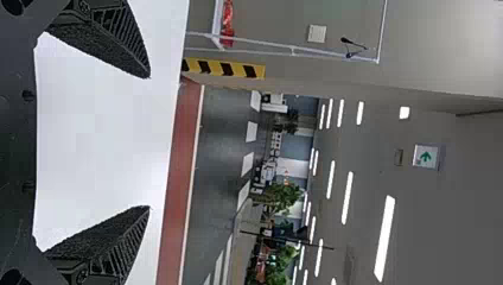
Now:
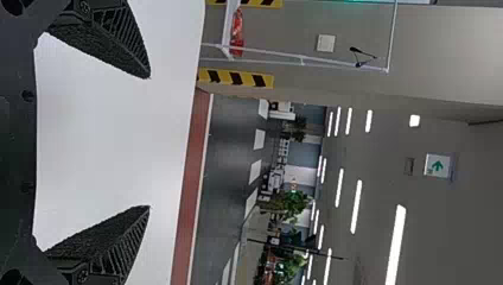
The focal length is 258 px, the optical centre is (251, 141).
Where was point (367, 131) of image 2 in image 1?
[358, 123]
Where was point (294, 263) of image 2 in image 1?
[287, 253]
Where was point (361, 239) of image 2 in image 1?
[352, 229]
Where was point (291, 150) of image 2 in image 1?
[283, 142]
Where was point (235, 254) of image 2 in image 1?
[228, 246]
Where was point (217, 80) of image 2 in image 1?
[208, 70]
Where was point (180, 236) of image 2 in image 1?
[172, 229]
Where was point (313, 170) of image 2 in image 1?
[306, 162]
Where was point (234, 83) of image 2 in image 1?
[225, 74]
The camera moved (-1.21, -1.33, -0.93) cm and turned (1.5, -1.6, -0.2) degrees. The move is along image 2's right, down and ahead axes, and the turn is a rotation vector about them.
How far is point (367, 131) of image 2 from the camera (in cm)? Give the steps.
In image 1: (358, 123)
Lens distortion: small
With the camera's turn undone = (358, 123) rotated by (-1.5, 1.6, 0.2) degrees = (366, 130)
Parallax in x = 366 - 367 = -1 px, too small to triangulate
Estimated depth ~ 602.7 cm
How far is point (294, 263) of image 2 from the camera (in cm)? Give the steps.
In image 1: (287, 253)
Lens distortion: small
With the camera's turn undone = (287, 253) rotated by (-1.5, 1.6, 0.2) degrees = (294, 262)
Parallax in y = 262 - 263 = -1 px, too small to triangulate
Estimated depth ~ 1158.1 cm
